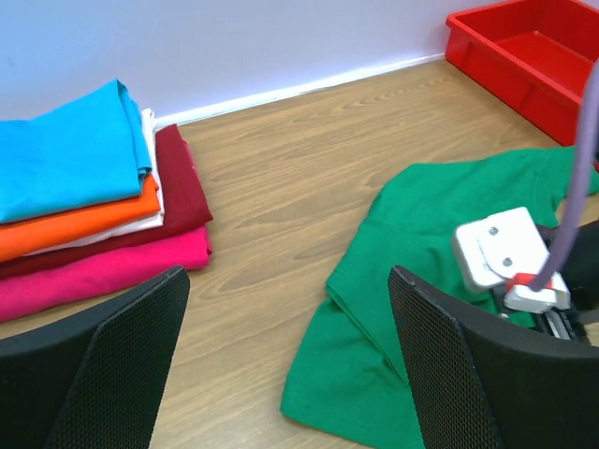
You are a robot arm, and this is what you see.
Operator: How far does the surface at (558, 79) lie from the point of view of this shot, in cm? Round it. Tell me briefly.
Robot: The camera is separated from the surface at (558, 79) by 68 centimeters.
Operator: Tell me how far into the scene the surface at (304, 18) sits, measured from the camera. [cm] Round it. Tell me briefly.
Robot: Relative to the camera, the surface at (304, 18) sits at a depth of 58 centimeters.
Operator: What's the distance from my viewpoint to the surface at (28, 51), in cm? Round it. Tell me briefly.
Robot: From the viewpoint of this photo, the surface at (28, 51) is 47 centimeters away.
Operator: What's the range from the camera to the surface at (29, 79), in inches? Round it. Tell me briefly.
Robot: The distance between the lens and the surface at (29, 79) is 19 inches.
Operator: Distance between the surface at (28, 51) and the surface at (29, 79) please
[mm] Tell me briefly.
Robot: The estimated distance from the surface at (29, 79) to the surface at (28, 51) is 37 millimeters.
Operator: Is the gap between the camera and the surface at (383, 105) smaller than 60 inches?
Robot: yep
